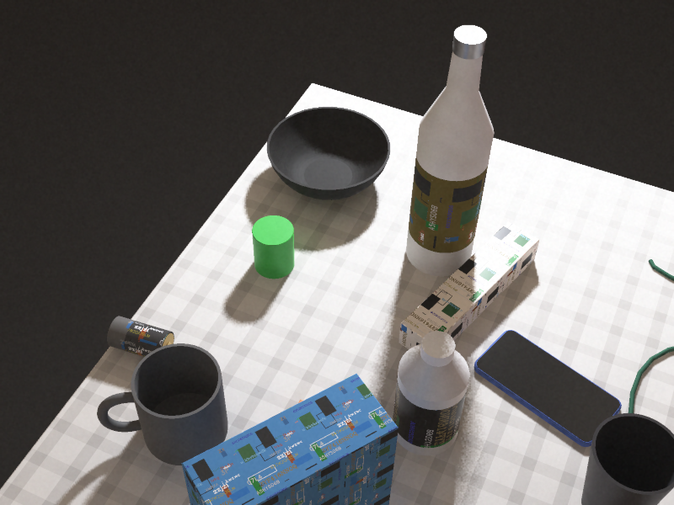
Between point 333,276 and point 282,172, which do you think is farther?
point 282,172

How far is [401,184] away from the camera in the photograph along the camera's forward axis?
1163 millimetres

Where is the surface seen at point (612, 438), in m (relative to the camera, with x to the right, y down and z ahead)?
(0.250, 0.168, 0.848)

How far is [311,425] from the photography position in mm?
701

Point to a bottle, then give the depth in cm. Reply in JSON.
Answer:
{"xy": [451, 164], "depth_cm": 93.6}

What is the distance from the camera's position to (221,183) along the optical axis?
249.3 centimetres

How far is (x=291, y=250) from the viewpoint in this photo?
3.408 feet

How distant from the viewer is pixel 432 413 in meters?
0.855

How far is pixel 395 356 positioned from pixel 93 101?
196.3cm

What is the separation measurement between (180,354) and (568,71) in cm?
221.7

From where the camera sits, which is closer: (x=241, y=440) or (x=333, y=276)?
(x=241, y=440)

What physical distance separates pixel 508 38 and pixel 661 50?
475 millimetres

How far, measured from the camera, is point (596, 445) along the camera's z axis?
83.6 centimetres

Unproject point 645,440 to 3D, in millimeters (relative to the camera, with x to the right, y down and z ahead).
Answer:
(278, 169, 843)

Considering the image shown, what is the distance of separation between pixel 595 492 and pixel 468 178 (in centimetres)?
32.8

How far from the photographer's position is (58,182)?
2487 millimetres

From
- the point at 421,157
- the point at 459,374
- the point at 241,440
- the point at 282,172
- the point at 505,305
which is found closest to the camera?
the point at 241,440

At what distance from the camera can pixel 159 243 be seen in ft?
7.700
